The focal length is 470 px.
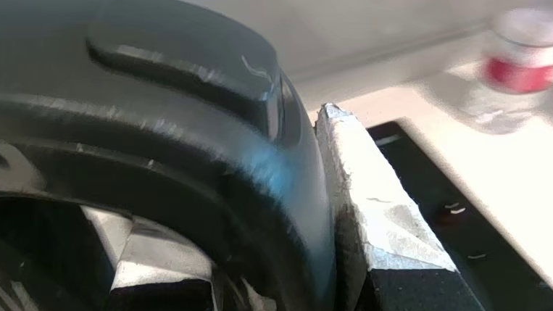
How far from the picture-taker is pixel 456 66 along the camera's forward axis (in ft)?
2.001

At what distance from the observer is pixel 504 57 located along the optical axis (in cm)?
47.5

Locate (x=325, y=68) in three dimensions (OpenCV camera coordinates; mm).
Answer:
(54, -100, 551)

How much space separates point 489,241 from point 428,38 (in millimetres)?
269

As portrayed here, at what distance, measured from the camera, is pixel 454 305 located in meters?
0.078

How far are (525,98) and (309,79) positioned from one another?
0.220 metres

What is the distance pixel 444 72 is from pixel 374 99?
0.344 ft

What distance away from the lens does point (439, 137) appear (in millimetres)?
535

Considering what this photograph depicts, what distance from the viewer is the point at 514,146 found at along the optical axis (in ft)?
1.746

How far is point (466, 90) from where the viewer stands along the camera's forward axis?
1.906 feet

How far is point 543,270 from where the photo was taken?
0.426 m

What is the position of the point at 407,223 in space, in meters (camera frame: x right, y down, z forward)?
(0.024, 0.013, 0.093)

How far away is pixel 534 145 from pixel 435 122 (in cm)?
10.2

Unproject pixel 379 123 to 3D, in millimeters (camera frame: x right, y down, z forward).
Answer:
(113, -36, 542)

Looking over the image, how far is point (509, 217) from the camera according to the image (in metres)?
0.464

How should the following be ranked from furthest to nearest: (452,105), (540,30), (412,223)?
(452,105) → (540,30) → (412,223)

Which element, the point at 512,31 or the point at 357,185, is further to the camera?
the point at 512,31

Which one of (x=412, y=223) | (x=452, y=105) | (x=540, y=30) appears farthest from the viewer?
(x=452, y=105)

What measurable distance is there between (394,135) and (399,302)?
1.509 ft

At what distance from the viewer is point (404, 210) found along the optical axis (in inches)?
3.76

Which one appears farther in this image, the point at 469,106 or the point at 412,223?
the point at 469,106

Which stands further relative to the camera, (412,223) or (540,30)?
(540,30)

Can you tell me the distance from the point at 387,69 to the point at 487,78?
0.387 feet
